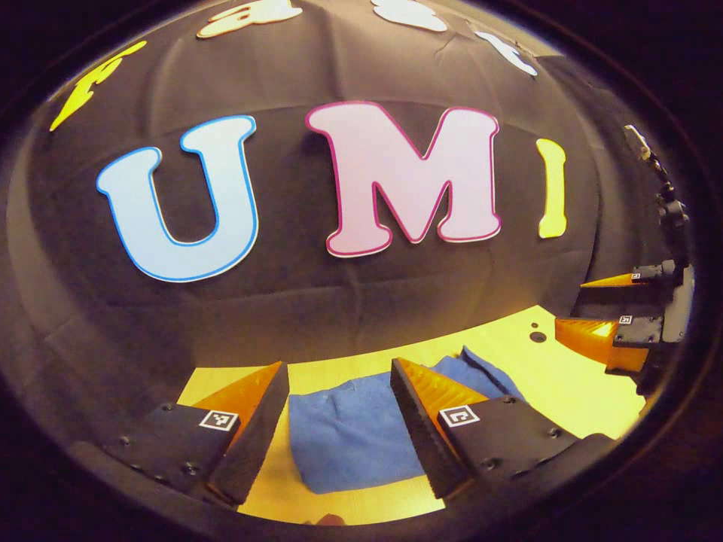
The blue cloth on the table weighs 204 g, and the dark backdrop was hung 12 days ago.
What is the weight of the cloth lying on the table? The cloth weighs 204 g.
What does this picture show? It shows a gripper's two fingers above a blue cloth on a yellowish table, in front of a dark backdrop with colourful letters.
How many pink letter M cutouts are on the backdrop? Just one.
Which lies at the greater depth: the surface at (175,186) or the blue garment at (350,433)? the blue garment at (350,433)
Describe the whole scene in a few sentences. A fisheye view shows a dark gripper with orange-sided fingers over a yellowish table with a folded blue cloth on it. Behind the table hangs a dark fabric backdrop decorated with large colourful cutout letters, including a blue U and a pink M. Part of another gripper with similar orange fingers is visible on the right.
